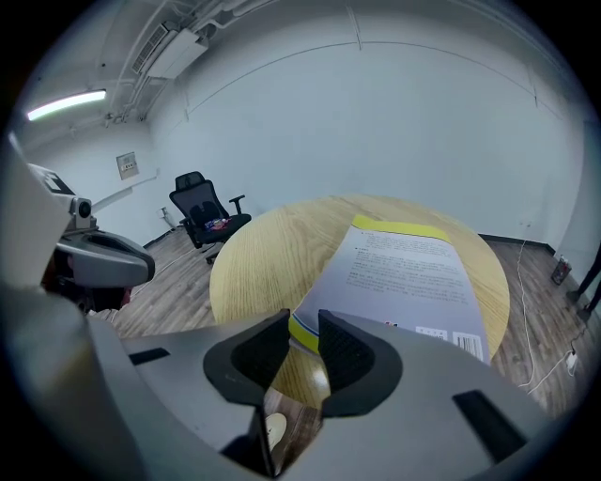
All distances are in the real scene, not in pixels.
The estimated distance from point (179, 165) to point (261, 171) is 1.925 metres.
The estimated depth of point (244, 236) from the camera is 0.323 metres.
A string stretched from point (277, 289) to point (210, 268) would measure 1.626 metres.
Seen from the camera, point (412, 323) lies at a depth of 0.099 metres.
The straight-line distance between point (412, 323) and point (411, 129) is 1.662 metres.
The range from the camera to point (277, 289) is 0.175 metres.
